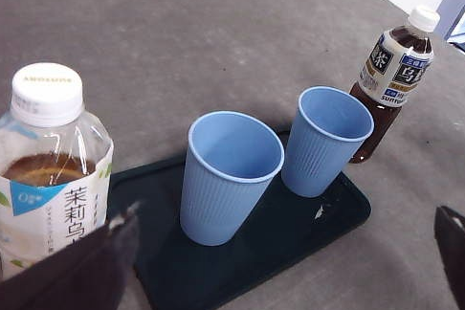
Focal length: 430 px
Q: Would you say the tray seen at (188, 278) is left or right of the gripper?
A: Left
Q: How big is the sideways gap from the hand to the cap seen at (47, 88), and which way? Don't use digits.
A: Left: twelve centimetres
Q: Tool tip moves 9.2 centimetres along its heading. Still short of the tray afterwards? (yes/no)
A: Yes
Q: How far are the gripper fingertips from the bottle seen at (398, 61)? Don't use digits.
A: Thirty-eight centimetres
